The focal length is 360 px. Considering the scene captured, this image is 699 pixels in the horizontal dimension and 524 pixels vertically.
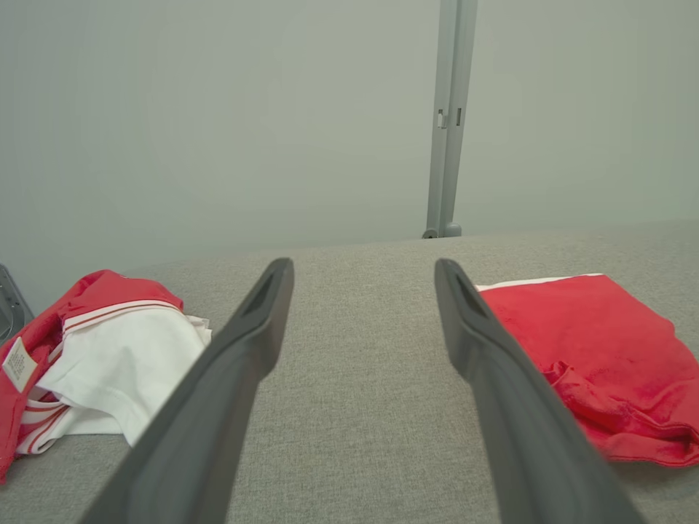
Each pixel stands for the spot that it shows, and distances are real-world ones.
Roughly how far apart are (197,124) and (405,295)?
0.536 metres

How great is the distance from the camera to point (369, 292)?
0.382 metres

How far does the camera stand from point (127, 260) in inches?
30.94

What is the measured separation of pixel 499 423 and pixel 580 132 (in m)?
0.876

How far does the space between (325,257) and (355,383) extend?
0.212 meters

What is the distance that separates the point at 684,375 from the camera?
234 millimetres

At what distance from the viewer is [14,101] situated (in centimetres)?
61.0

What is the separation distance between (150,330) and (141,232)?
0.569 meters

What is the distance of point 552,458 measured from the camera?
0.057 m

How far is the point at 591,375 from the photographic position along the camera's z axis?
233 millimetres

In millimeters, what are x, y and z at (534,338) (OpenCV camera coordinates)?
(132, 55, 251)

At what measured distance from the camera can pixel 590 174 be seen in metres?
0.790

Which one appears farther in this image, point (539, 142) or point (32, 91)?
point (539, 142)

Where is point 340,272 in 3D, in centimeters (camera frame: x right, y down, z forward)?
(-1.0, 1.3, 42.7)

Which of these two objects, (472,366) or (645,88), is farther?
(645,88)

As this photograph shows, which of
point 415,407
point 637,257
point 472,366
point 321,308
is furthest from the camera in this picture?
point 637,257

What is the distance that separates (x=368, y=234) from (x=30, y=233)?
0.722 meters

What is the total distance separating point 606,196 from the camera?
0.821m

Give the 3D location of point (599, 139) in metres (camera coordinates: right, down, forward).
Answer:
(0.547, -0.268, 0.750)

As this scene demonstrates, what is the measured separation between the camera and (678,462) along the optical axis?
0.191m

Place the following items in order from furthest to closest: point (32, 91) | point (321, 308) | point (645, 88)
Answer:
point (645, 88)
point (32, 91)
point (321, 308)

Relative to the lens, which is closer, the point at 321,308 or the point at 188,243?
the point at 321,308

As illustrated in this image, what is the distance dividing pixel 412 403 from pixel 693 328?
28.0 cm
